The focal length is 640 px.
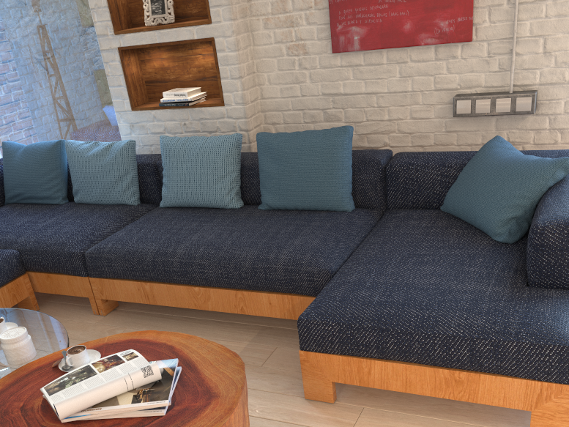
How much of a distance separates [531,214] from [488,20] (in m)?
1.14

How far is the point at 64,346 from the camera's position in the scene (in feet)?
7.75

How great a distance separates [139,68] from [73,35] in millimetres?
626

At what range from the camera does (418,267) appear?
263 cm

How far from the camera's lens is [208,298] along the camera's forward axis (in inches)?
124

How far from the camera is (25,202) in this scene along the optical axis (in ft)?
14.2

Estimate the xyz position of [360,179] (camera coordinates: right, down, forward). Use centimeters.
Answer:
(40, -17, 345)

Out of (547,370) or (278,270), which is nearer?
(547,370)

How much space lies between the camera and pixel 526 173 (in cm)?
279

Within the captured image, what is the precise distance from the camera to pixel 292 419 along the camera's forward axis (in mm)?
2425

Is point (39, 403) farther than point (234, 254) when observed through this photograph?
No

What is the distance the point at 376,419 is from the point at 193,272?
3.93 feet

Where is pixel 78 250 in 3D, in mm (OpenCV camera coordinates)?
(-1106, 194, 3445)

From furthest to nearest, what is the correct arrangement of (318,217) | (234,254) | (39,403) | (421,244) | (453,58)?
(453,58), (318,217), (234,254), (421,244), (39,403)

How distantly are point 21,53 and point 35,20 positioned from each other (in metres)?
0.29

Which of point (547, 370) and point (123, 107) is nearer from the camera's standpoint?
point (547, 370)

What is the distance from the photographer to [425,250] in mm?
2785

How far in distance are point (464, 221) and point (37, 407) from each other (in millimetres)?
2050

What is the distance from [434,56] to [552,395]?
2.04 meters

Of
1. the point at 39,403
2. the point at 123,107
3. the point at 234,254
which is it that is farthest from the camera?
the point at 123,107

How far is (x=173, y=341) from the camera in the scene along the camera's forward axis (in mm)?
2230

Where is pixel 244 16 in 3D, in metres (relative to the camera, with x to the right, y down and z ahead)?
(-0.23, -1.08, 3.90)

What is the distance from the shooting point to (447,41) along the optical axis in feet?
11.5
